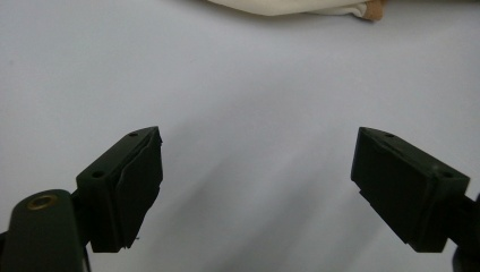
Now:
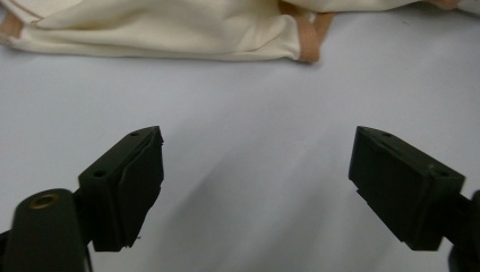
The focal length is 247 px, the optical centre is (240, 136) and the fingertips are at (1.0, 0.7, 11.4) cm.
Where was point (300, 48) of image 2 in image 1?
[366, 6]
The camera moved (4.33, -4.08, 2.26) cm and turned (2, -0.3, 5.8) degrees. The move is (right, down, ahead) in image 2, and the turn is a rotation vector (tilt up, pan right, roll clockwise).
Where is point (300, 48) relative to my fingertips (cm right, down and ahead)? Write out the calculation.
Match in image 1: (366, 6)
Lens distortion: small
Without the rotation = (366, 6) rotated by (-2, 0.3, -5.8) degrees = (352, 5)
Disparity in x = 352 − 300 = 52 px
Pixels from centre = 352 − 240 = 112 px
Depth = (focal length × move right − pixels from centre × move ahead) ÷ disparity = (247 × 4.33 − 112 × 2.26) ÷ 52 = (1069.51 − 253.12) ÷ 52 = 816.39 ÷ 52 = 15.7 cm
Right of the camera = (x − centre x) × depth ÷ focal length = (300 − 240) × 15.7 ÷ 247 = 3.8 cm
Down from the camera = (y − centre y) × depth ÷ focal length = (48 − 136) × 15.7 ÷ 247 = -5.6 cm
From the fingertips = (right, down, depth) − fingertips = (3.8, -5.6, 15.7) − (1.0, 0.7, 11.4) = (2.8, -6.3, 4.3) cm
Would the fingertips close on that exact spot? no
